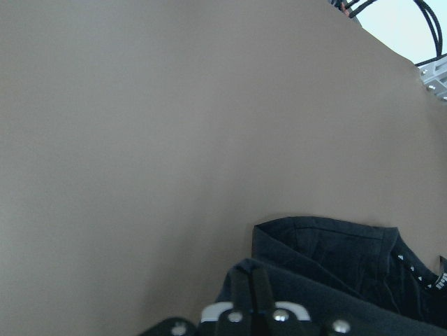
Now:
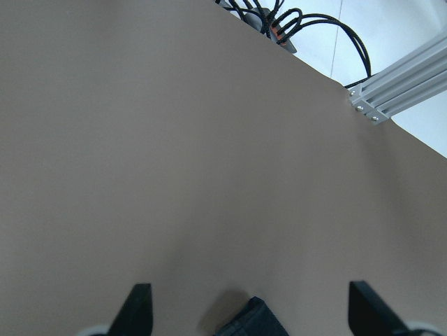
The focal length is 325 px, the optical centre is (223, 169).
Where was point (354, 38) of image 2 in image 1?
[426, 11]
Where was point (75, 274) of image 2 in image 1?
[182, 242]
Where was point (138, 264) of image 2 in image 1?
[235, 236]
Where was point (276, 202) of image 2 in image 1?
[353, 181]
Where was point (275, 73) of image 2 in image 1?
[350, 51]
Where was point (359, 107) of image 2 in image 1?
[430, 86]
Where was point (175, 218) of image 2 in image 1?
[265, 193]
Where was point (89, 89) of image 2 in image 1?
[185, 67]
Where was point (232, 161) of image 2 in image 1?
[313, 139]
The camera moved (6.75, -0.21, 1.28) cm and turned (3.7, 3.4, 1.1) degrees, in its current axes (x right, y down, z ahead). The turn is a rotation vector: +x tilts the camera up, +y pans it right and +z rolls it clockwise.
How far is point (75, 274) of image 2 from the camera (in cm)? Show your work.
Same point in image 1: (182, 242)
Lens distortion: small
Without the rotation = (182, 242) rotated by (-3.7, -3.4, -1.1) degrees = (163, 266)
Parallax in x = 163 - 75 = 88 px
Pixels from centre = 163 - 223 = -60 px
Depth = (focal length × move right - pixels from centre × move ahead) / parallax = (325 × 6.75 - (-60) × 1.28) / 88 = (2193.75 - (-76.8)) / 88 = 2270.55 / 88 = 25.8 cm
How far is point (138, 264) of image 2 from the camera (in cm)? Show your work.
Same point in image 1: (235, 236)
Lens distortion: small
Without the rotation = (235, 236) rotated by (-3.7, -3.4, -1.1) degrees = (217, 258)
Parallax in x = 217 - 138 = 79 px
Pixels from centre = 217 - 223 = -6 px
Depth = (focal length × move right - pixels from centre × move ahead) / parallax = (325 × 6.75 - (-6) × 1.28) / 79 = (2193.75 - (-7.68)) / 79 = 2201.43 / 79 = 27.9 cm
